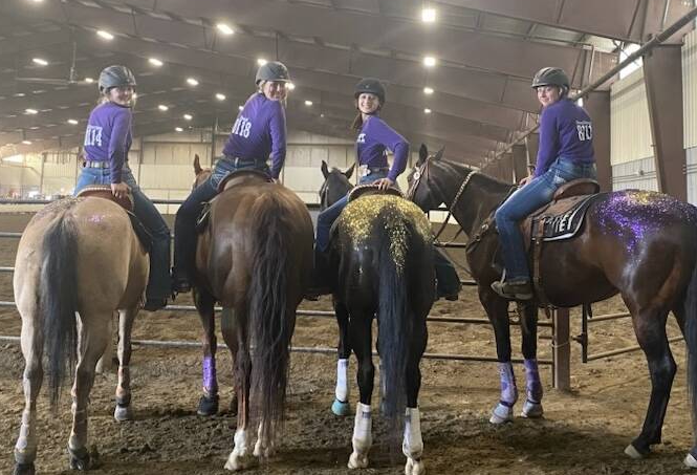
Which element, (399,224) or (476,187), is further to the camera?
(476,187)

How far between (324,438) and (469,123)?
75.1ft

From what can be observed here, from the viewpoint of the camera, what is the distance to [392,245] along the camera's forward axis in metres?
3.23

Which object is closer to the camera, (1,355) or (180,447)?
(180,447)

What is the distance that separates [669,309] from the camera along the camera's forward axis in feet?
11.7

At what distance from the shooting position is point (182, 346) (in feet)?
20.7

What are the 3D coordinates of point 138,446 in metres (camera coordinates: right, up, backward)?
(-1.40, -1.39, -3.73)

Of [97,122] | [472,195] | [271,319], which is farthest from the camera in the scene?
[472,195]

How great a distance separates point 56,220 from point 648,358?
3800mm

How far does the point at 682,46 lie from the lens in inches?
450

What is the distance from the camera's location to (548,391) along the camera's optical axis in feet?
17.1

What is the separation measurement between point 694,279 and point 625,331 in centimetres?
485

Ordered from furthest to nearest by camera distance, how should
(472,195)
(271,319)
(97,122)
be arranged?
(472,195) → (97,122) → (271,319)

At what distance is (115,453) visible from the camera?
3606 mm

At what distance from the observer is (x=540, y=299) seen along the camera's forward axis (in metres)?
4.20

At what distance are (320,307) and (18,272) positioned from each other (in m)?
6.19

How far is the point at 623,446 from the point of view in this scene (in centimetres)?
380

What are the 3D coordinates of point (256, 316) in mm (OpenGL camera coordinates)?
(-531, -450, -3164)

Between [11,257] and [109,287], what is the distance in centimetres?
1239

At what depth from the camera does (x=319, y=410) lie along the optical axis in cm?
451

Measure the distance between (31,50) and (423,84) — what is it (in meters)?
16.0

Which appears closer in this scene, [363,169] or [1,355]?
[363,169]

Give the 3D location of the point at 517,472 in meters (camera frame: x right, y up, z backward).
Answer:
(1.02, -1.42, -3.35)
